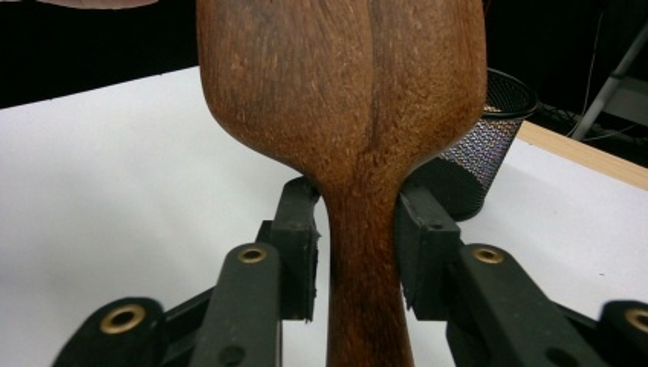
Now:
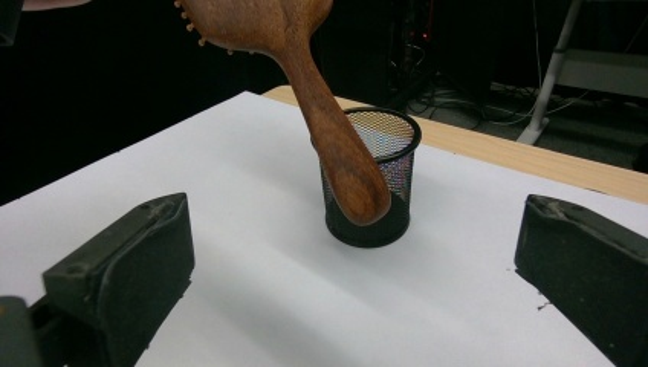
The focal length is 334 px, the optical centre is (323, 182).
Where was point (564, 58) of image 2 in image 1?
[619, 85]
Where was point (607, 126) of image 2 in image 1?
[644, 165]
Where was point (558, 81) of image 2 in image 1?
[605, 109]
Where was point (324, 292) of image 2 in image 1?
hidden
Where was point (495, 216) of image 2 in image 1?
[581, 215]
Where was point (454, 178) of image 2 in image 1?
[531, 168]
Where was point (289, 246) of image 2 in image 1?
hidden
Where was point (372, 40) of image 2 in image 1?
hidden
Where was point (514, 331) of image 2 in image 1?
hidden
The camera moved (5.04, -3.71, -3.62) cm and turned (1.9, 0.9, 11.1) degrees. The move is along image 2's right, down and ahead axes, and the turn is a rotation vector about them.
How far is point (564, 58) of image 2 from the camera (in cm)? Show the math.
Match in image 1: (619, 85)
Lens distortion: small
With the camera's turn undone = (619, 85) rotated by (-1.9, -0.9, -11.1) degrees = (584, 45)
Shift in x = 584 - 564 = 20 px
Pixels from centre = 584 - 323 = 261 px
Depth = (focal length * move right - pixels from centre * move ahead) / shift = (334 * 5.04 - 261 * (-3.62)) / 20 = (1683.36 - (-944.82)) / 20 = 2628.18 / 20 = 131.4 cm
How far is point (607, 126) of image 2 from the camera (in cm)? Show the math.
Match in image 1: (644, 165)
Lens distortion: small
With the camera's turn undone = (644, 165) rotated by (-1.9, -0.9, -11.1) degrees = (625, 116)
Shift in x = 625 - 607 = 18 px
Pixels from centre = 625 - 323 = 302 px
Depth = (focal length * move right - pixels from centre * move ahead) / shift = (334 * 5.04 - 302 * (-3.62)) / 18 = (1683.36 - (-1093.24)) / 18 = 2776.6 / 18 = 154.3 cm
